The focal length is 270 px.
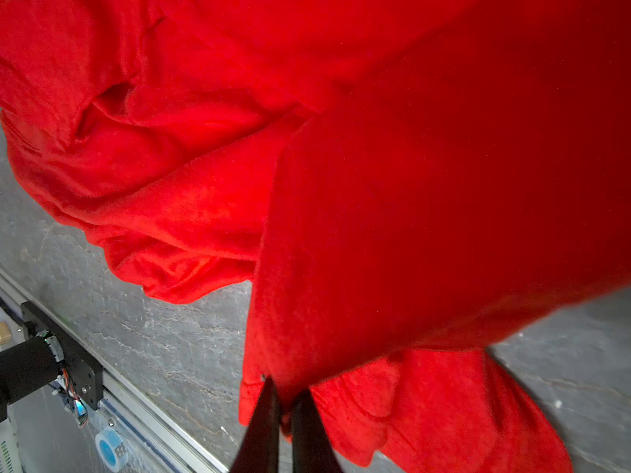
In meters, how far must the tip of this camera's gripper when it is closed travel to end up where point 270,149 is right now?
0.10

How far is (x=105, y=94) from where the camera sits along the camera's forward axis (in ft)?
0.58

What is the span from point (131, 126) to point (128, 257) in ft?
0.30

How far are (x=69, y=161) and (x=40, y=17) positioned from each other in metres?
0.10

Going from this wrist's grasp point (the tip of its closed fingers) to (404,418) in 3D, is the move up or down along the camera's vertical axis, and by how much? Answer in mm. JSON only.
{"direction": "down", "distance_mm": 45}

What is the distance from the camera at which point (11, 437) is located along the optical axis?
54.0cm

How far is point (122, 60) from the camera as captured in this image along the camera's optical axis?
17.2cm

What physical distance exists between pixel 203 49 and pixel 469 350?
21.2cm

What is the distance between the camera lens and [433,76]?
0.11m

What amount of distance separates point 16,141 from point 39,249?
14.0 centimetres

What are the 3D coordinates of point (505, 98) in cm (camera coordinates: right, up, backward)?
(7.1, 4.9, -10.8)

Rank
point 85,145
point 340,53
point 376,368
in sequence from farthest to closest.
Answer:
point 85,145
point 376,368
point 340,53

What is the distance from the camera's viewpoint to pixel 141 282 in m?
0.20

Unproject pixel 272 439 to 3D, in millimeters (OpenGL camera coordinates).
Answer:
(-11, -48, -66)

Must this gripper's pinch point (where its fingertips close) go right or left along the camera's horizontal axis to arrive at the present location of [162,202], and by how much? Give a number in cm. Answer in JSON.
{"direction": "left", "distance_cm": 8.1}

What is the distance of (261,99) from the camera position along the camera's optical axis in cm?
14.9

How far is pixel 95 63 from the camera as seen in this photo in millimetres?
168

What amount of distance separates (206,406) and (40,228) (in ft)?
1.00

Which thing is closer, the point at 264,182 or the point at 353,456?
the point at 264,182

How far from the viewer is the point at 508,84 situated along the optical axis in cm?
10.7

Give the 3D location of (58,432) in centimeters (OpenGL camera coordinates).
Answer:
(-45.6, -32.7, -42.3)

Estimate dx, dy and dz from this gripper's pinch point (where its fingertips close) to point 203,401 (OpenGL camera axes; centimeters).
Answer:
(-9.4, -9.4, -14.5)

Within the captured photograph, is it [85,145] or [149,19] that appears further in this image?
[85,145]

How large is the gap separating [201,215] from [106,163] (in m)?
0.13

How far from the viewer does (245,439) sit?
0.209 feet

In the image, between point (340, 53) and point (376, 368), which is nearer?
point (340, 53)

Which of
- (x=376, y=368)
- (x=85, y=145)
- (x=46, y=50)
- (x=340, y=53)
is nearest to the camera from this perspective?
(x=340, y=53)
